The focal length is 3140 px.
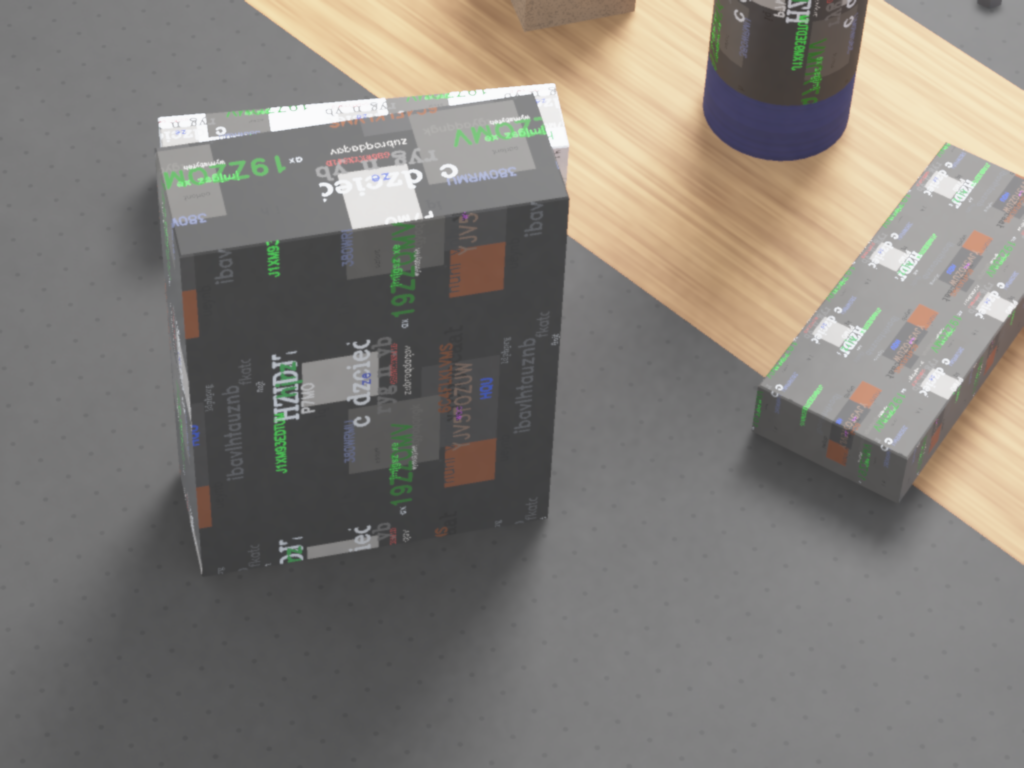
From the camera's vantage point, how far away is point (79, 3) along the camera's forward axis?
165.7 cm

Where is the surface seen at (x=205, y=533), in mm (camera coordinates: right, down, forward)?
(-136, 66, 1395)

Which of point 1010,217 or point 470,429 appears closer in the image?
point 470,429

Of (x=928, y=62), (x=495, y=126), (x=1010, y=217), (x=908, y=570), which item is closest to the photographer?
(x=495, y=126)

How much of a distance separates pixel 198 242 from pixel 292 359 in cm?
8.2

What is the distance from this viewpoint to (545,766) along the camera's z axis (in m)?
1.361

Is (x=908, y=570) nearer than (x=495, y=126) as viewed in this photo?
No

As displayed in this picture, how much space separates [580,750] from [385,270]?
235 millimetres

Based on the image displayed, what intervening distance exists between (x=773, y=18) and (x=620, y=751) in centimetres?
38.1

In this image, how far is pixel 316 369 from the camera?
1327mm

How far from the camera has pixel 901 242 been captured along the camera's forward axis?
1.519 metres

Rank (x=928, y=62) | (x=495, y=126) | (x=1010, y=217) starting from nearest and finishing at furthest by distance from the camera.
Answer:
(x=495, y=126) < (x=1010, y=217) < (x=928, y=62)

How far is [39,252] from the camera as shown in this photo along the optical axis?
5.061ft

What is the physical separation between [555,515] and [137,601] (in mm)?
196

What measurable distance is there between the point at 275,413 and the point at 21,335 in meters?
0.216

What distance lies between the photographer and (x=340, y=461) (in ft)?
4.522

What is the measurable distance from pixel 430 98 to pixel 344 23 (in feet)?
0.360

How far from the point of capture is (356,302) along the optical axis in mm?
1300

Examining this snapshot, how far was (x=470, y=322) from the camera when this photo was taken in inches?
52.24

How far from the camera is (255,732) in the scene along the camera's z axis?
4.485ft

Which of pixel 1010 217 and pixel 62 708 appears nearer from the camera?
pixel 62 708

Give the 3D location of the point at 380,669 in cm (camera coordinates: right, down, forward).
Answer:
(-5.8, 12.6, 139.0)

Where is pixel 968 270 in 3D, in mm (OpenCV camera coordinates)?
(219, -55, 1509)
